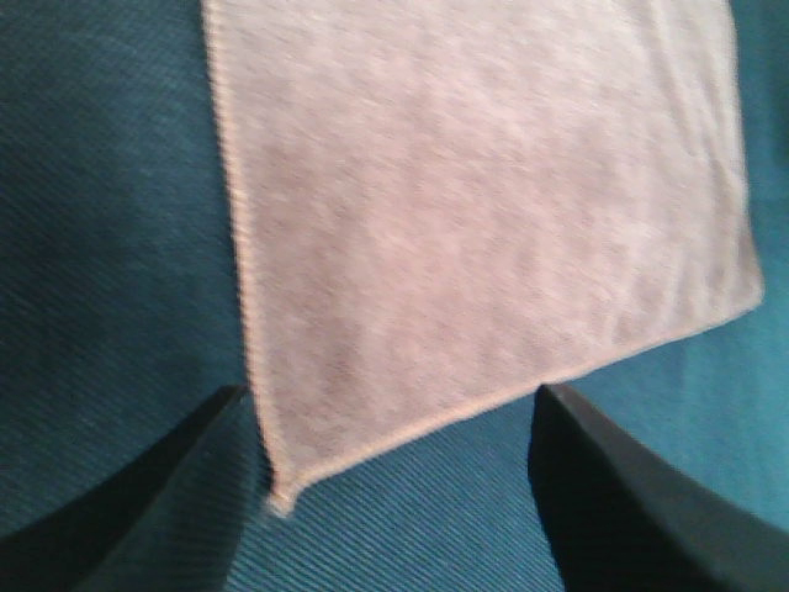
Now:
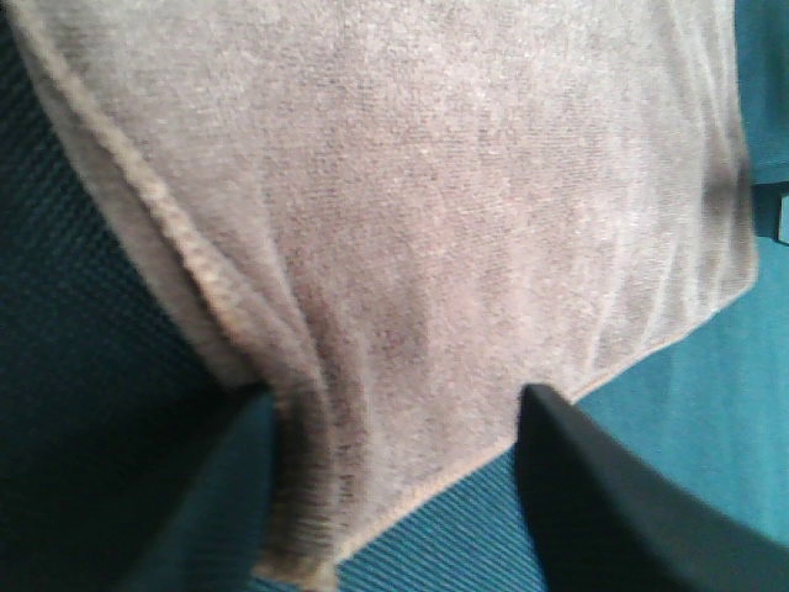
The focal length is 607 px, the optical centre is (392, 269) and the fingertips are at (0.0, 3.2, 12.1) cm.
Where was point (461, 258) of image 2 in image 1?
[501, 241]
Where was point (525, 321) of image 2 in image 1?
[552, 295]
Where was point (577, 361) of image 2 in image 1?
[598, 335]
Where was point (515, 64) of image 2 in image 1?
[542, 108]
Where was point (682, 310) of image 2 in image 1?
[693, 310]
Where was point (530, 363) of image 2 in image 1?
[556, 328]
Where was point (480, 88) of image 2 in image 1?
[515, 124]
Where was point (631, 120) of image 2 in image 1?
[639, 152]
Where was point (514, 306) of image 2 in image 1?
[543, 282]
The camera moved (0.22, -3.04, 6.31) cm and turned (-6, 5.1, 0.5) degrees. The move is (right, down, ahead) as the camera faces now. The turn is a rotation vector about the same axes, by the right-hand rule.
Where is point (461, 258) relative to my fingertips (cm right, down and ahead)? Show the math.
Match in image 1: (501, 241)
Lens distortion: small
Without the rotation = (501, 241) rotated by (6, -5.1, -0.5) degrees = (446, 177)
Disparity in y = 177 - 258 = -81 px
Pixels from centre = 177 - 269 = -92 px
Depth = (focal length * move down - pixels from centre * move ahead) / disparity = (607 * (-3.04) - (-92) * 6.31) / (-81) = (-1845.28 - (-580.52)) / (-81) = -1264.76 / (-81) = 15.6 cm
Right of the camera = (x - centre x) * depth / focal length = (461 - 392) * 15.6 / 607 = 1.8 cm
Down from the camera = (y - centre y) * depth / focal length = (258 - 269) * 15.6 / 607 = -0.3 cm
Offset = (right, down, depth) - fingertips = (1.8, -0.3, 15.6) - (0.0, 3.2, 12.1) = (1.8, -3.5, 3.5) cm
Would closing now pinch that exact spot? no
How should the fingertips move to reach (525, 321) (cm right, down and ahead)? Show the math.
Match in image 1: (552, 295)
Lens distortion: small
Without the rotation = (552, 295) rotated by (6, -5.1, -0.5) degrees = (495, 230)
Disparity in y = 230 - 321 = -91 px
Pixels from centre = 230 - 269 = -39 px
Depth = (focal length * move down - pixels from centre * move ahead) / disparity = (607 * (-3.04) - (-39) * 6.31) / (-91) = (-1845.28 - (-246.09)) / (-91) = -1599.19 / (-91) = 17.6 cm
Right of the camera = (x - centre x) * depth / focal length = (525 - 392) * 17.6 / 607 = 3.9 cm
Down from the camera = (y - centre y) * depth / focal length = (321 - 269) * 17.6 / 607 = 1.5 cm
Offset = (right, down, depth) - fingertips = (3.9, 1.5, 17.6) - (0.0, 3.2, 12.1) = (3.9, -1.7, 5.5) cm
Would closing now pinch that exact spot? no
